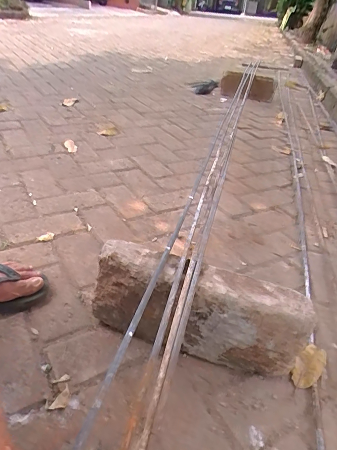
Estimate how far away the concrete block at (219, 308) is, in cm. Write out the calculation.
Opposite edges: (97, 280), (307, 340)
Physical size ≈ 40.0 cm
Size in pixels = √((307 − 97)² + (340 − 280)²) = 218 px
Focal length ≈ 330 px
Distance = focal length × physical size / size in pixels = 330 × 40.0 / 218 = 60.6 cm
